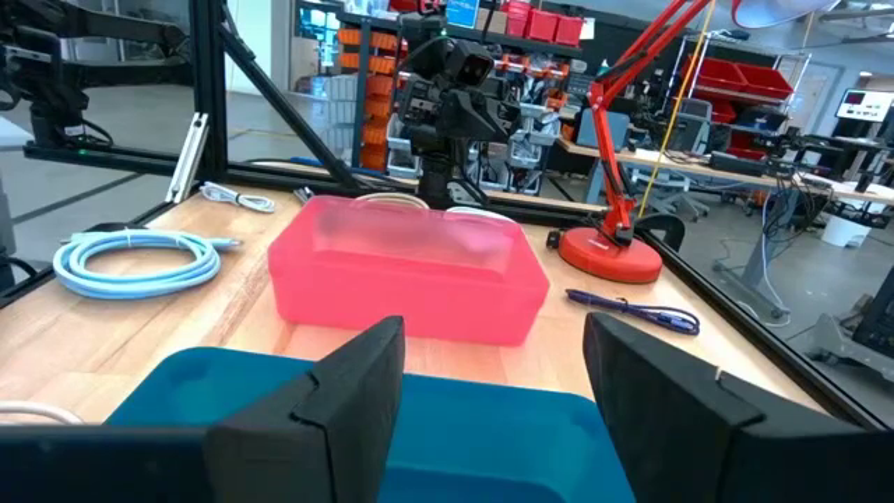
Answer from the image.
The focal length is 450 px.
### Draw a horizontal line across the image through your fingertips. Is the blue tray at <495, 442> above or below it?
below

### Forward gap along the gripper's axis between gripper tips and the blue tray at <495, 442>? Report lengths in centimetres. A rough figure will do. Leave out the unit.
12

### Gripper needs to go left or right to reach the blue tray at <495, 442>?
right

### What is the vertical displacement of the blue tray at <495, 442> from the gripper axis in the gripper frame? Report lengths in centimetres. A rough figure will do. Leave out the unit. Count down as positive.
+14

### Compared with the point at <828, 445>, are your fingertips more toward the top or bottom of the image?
top

